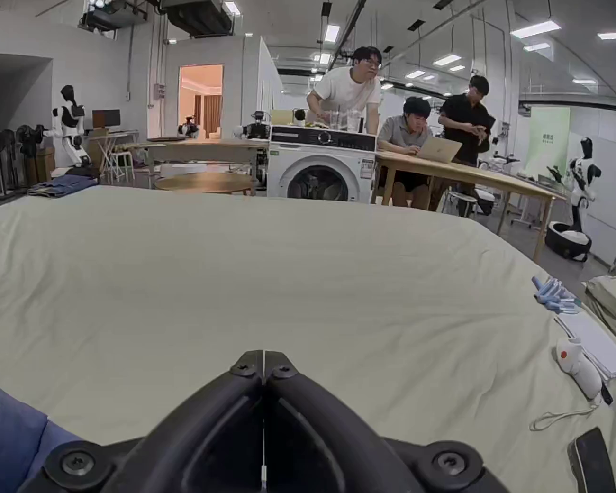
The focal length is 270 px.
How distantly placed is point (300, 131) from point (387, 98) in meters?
7.619

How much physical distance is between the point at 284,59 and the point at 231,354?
8.946m

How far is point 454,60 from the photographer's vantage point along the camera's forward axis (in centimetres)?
564.2

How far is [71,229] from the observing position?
0.509 m

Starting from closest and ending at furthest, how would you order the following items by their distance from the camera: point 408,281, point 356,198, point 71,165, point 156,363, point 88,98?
point 156,363 < point 408,281 < point 356,198 < point 71,165 < point 88,98

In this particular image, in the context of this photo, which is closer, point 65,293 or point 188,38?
point 65,293

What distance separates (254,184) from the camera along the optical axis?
173.4 cm

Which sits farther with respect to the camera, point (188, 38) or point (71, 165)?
point (188, 38)

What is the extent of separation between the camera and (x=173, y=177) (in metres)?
1.871

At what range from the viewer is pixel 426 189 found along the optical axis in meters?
2.063

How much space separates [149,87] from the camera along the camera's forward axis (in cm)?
452.5

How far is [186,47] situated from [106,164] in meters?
3.608

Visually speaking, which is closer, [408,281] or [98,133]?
[408,281]

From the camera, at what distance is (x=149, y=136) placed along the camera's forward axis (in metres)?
4.903

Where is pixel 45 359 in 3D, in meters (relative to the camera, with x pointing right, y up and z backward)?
(-0.307, -0.145, -0.197)

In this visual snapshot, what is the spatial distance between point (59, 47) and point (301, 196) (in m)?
5.278

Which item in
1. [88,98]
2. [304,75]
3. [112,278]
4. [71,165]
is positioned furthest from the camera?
[304,75]

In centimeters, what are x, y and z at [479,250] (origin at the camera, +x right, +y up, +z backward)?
(51.7, -1.6, -71.5)

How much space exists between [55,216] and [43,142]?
15.161ft

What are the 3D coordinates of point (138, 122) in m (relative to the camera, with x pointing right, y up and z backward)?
(-3.662, 2.760, -4.692)

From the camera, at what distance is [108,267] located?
400 mm

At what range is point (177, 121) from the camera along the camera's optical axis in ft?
17.758

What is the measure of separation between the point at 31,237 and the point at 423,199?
236.1cm
